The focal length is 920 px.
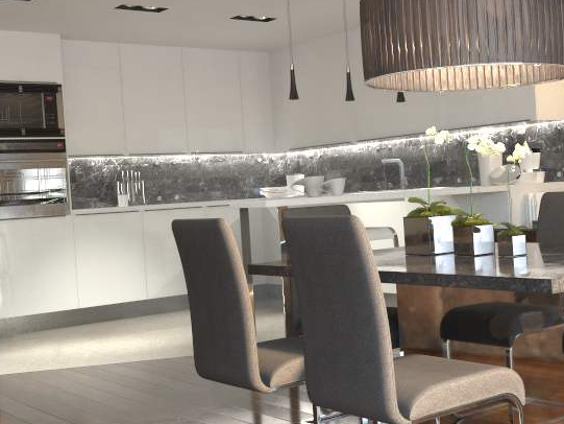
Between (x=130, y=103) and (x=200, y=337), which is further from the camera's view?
(x=130, y=103)

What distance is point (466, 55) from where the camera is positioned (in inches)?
116

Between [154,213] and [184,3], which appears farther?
[154,213]

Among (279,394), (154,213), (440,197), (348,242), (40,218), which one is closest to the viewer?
(348,242)

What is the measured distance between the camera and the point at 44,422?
472cm

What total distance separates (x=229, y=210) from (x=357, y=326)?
671 centimetres

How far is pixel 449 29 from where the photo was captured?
2.95 metres

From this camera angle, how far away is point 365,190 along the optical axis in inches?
353

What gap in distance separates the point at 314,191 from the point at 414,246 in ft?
8.23

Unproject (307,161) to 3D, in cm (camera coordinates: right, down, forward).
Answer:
(27, -53, 980)

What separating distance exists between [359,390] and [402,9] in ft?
4.25

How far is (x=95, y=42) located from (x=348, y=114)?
2354 millimetres

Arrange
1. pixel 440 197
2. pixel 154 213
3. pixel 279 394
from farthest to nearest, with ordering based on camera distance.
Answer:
pixel 154 213 → pixel 440 197 → pixel 279 394

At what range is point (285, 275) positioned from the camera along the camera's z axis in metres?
3.49

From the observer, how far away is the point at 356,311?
8.06 ft

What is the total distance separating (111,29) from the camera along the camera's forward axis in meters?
8.17

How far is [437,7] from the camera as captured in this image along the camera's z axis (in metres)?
2.97

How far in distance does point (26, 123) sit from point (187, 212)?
1600 mm

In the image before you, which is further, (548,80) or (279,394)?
(279,394)

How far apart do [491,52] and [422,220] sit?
32.1 inches

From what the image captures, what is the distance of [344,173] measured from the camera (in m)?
9.24

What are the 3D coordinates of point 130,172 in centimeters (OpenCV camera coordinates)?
(-138, -37, 904)

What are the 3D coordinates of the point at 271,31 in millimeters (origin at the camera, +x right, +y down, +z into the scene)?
(-84, -1629, 8461)
